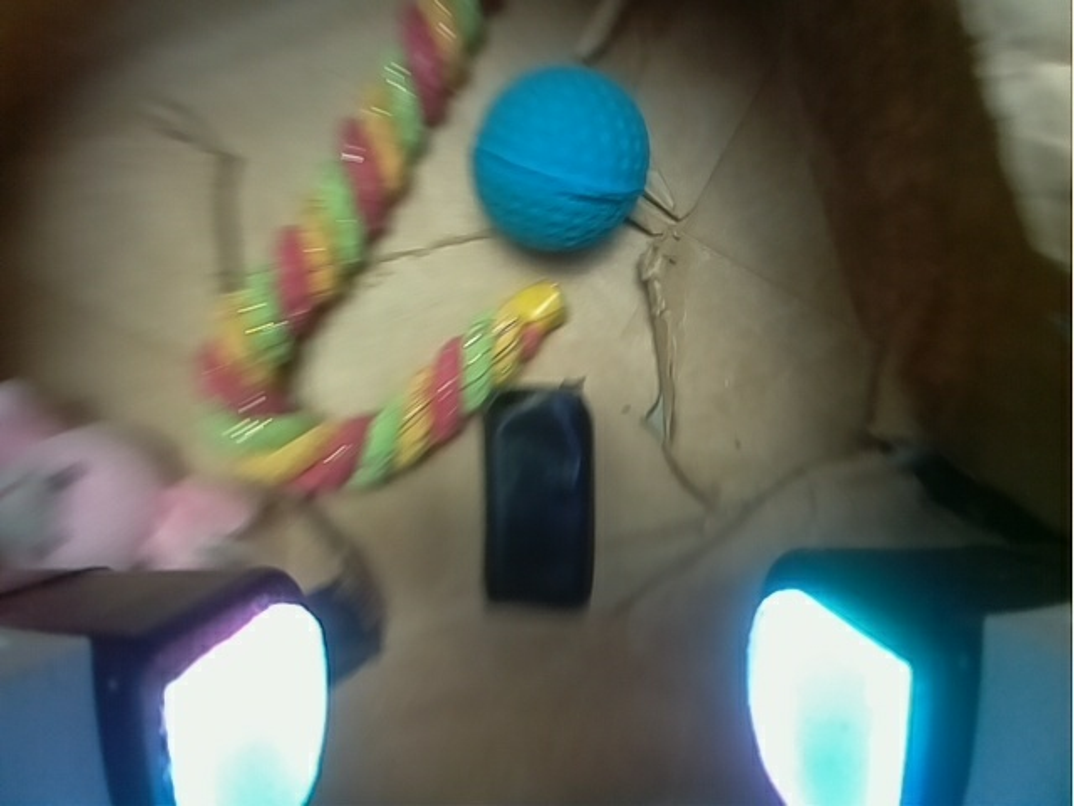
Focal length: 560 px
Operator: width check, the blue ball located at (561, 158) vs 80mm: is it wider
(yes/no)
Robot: No.
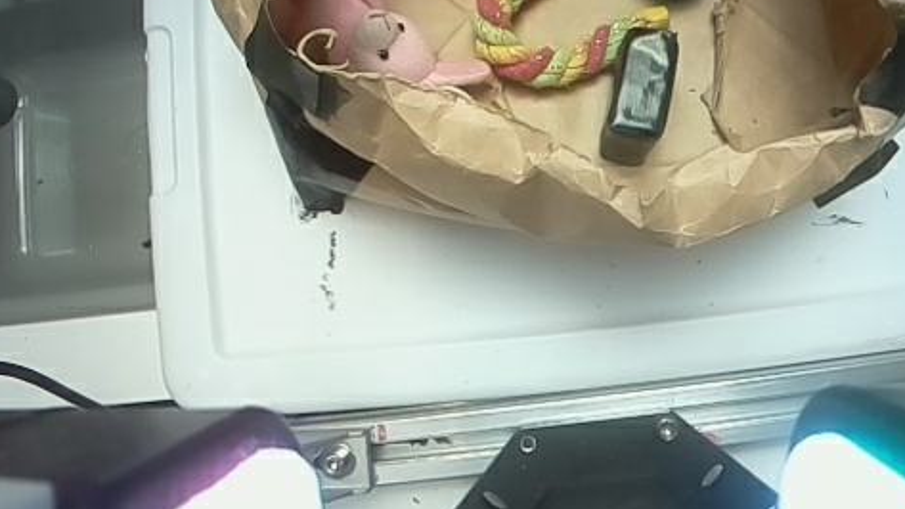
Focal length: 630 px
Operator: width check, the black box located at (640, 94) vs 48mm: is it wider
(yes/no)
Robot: No.
